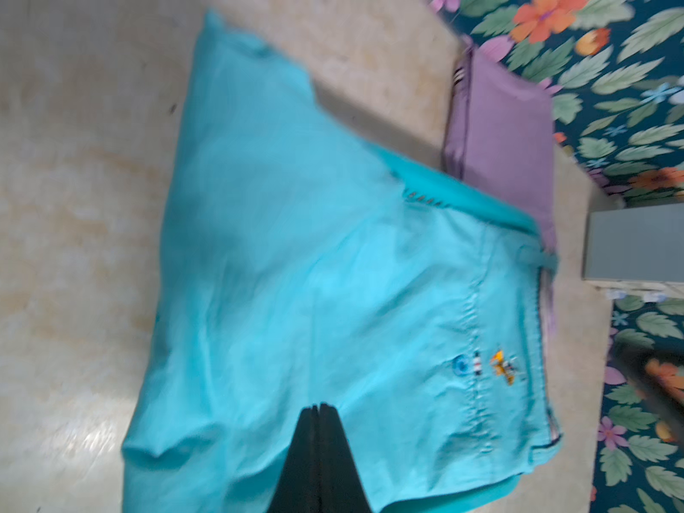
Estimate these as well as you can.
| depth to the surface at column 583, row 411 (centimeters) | 63.2 |
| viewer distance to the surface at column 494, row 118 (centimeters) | 42.0 |
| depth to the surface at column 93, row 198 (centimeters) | 20.0 |
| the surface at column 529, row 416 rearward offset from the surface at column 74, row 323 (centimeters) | 6.3 |
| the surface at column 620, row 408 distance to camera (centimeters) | 69.0 |
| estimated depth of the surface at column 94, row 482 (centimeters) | 19.8 |
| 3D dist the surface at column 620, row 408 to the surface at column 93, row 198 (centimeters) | 101.9 |
